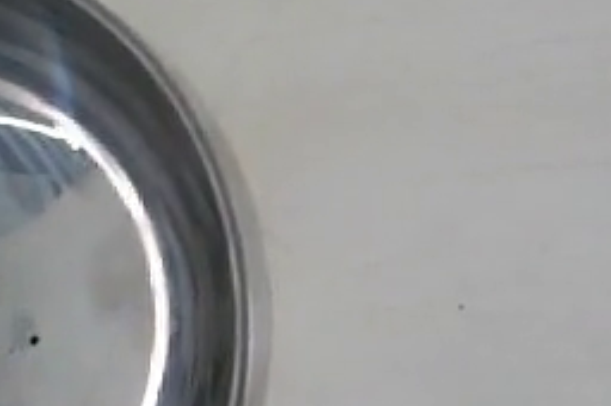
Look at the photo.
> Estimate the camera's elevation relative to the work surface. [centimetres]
The camera is at 24.6 cm.
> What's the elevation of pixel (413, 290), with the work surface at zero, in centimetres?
It's 0.0 cm up.
